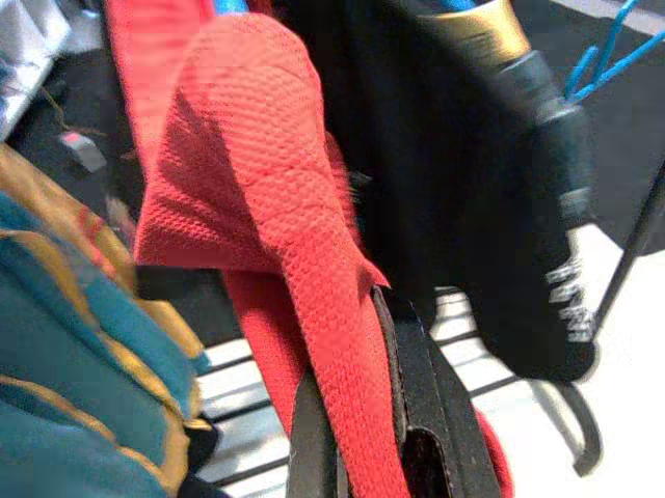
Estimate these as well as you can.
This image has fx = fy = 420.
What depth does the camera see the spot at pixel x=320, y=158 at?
6.8 centimeters from the camera.
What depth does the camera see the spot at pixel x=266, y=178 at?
6.5 centimeters from the camera.
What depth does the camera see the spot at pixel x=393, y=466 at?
6.3 centimeters from the camera.
